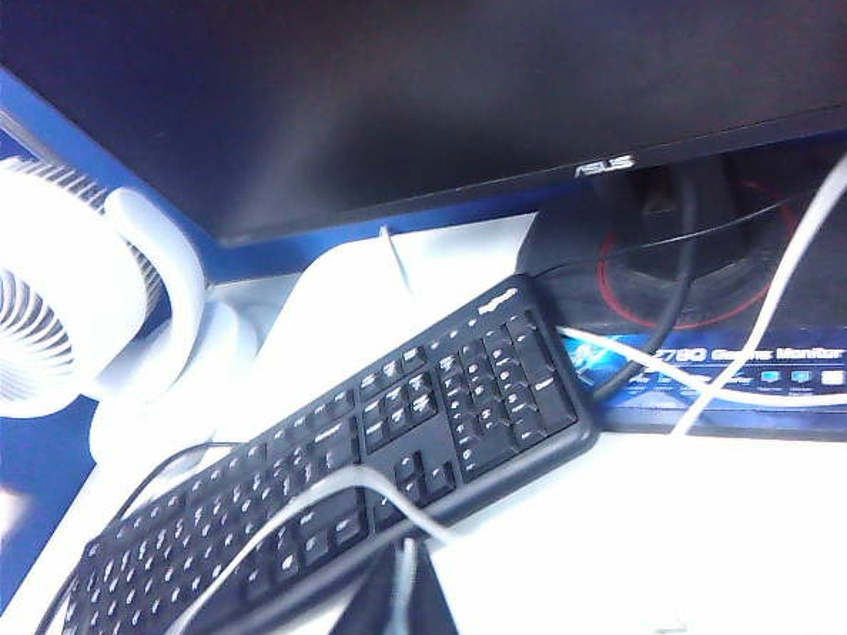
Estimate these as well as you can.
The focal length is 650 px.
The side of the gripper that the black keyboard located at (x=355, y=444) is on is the left.
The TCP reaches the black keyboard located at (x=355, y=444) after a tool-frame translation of 7.0 cm to the left, 23.1 cm down and 25.9 cm forward.
